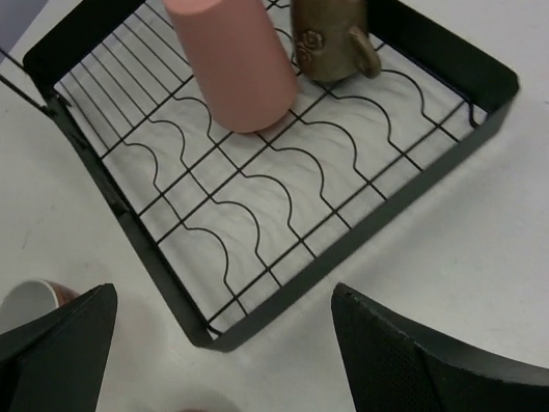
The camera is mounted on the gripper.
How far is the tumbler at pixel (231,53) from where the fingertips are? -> Around 20.3 centimetres to the tumbler at pixel (231,53).
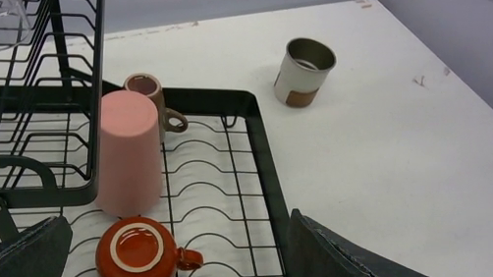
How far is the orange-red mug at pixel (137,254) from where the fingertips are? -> Around 22.1 centimetres to the orange-red mug at pixel (137,254).
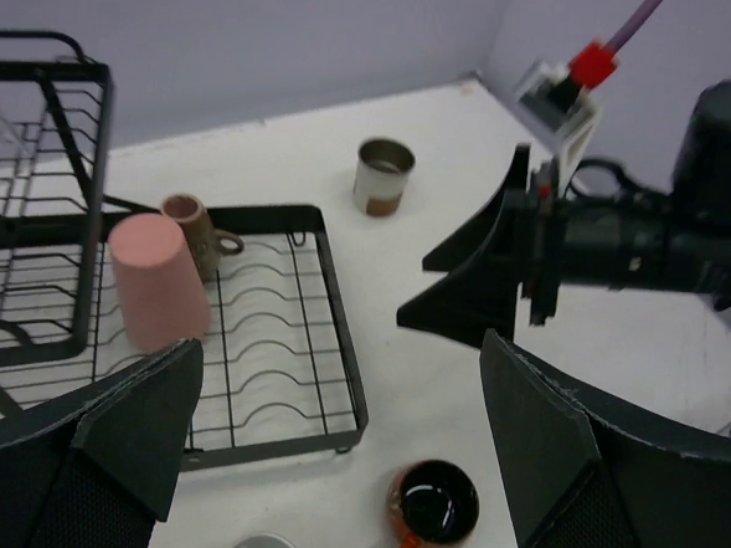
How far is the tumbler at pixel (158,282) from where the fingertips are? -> Around 30.8 centimetres to the tumbler at pixel (158,282).
